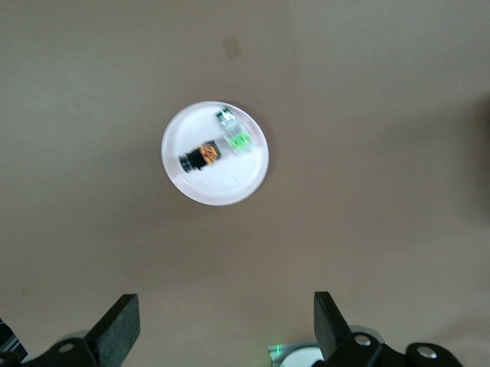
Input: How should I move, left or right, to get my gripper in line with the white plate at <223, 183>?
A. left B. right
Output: A
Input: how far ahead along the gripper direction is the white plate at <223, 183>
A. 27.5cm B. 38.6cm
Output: B
